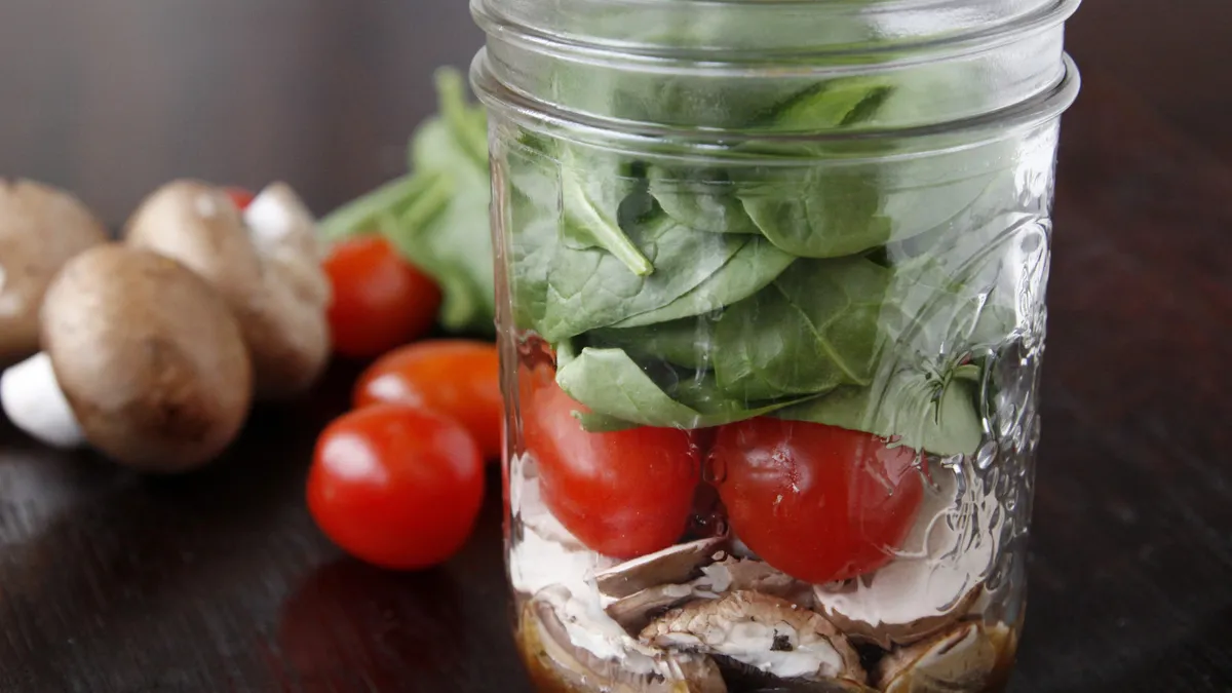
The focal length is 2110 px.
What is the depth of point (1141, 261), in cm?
47.1
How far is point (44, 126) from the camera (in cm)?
58.0
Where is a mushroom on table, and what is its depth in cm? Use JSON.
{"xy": [251, 271], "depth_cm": 41.4}
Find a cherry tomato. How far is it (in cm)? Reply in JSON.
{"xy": [815, 495], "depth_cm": 28.3}
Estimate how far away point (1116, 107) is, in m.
0.576
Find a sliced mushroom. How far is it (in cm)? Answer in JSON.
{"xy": [760, 637], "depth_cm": 28.5}
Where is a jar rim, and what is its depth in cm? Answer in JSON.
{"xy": [727, 139], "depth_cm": 26.8}
